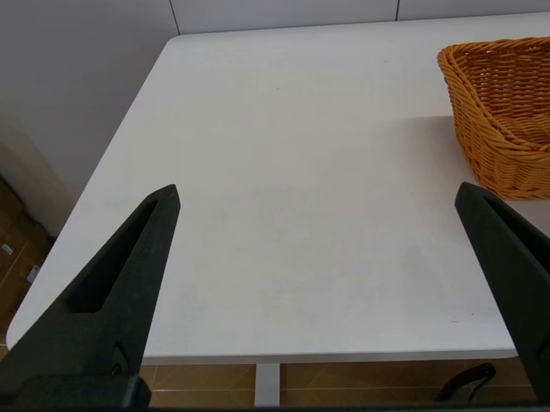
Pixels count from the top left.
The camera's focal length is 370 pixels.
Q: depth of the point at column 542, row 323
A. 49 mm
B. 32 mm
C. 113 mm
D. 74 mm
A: D. 74 mm
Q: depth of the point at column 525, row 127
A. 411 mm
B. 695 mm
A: A. 411 mm
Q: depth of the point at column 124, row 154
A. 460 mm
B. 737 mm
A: A. 460 mm
